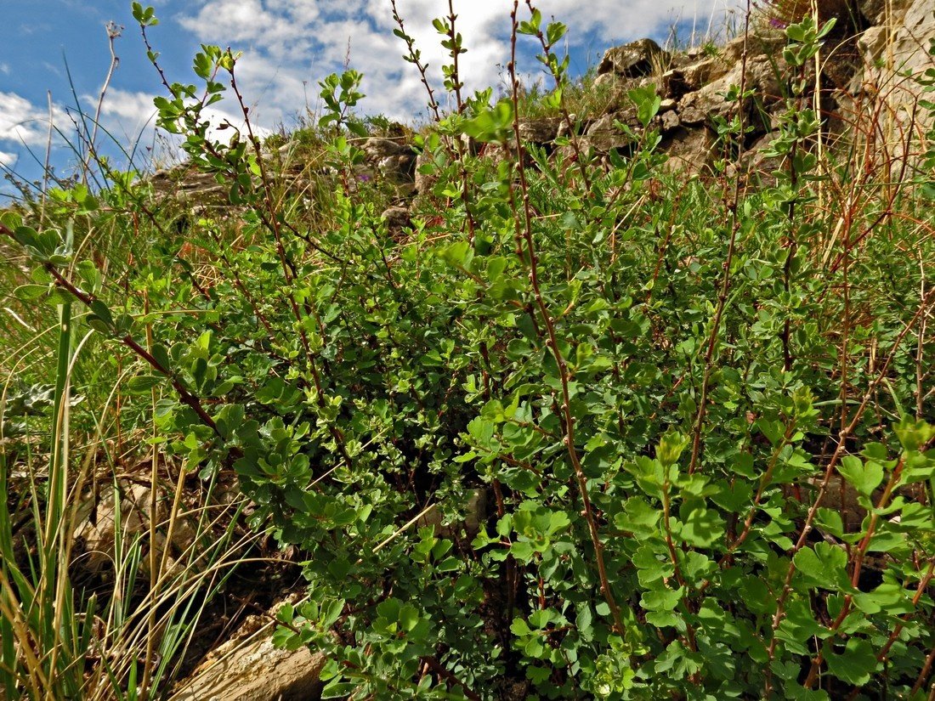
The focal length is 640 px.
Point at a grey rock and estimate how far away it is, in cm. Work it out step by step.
Location: (721, 86)
Edges: (679, 115), (774, 73)
Span in the image = sqrt((774 - 679)**2 + (115 - 73)**2) = 104 px
Physical span ~ 50.0 cm
Depth = focal length * physical span / span in the image = 640 * 50.0 / 104 = 307.7 cm
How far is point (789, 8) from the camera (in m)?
3.188
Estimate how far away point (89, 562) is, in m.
1.195
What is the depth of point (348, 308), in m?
1.144
